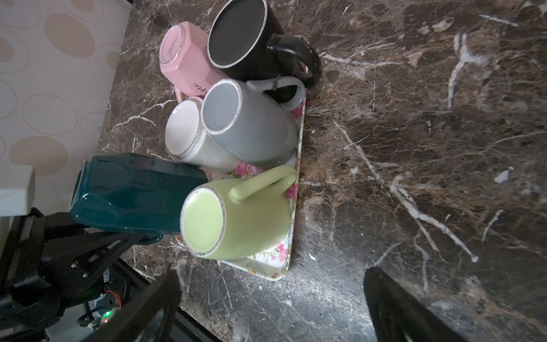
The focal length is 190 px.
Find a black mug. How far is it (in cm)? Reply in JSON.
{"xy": [251, 50], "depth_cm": 18.1}
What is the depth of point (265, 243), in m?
0.204
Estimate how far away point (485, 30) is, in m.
0.175
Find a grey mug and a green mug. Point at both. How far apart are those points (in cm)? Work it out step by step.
Grey mug: at (249, 124), depth ~ 17.8 cm
Green mug: at (234, 213), depth ~ 16.7 cm
Difference in the image plane ~ 7.6 cm
Depth difference = 17.8 - 16.7 = 1.1 cm
Total distance = sqrt(difference in the image plane**2 + depth difference**2) = sqrt(7.6**2 + 1.1**2) = 7.7 cm
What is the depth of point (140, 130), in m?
0.467
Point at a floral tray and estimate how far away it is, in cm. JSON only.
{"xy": [266, 264], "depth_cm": 24.4}
